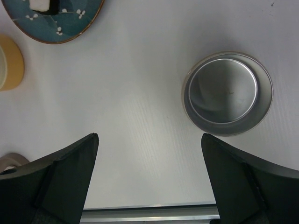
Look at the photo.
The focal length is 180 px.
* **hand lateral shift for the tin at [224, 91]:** Right by 11.5 centimeters.
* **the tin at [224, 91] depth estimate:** 27.9 centimeters.
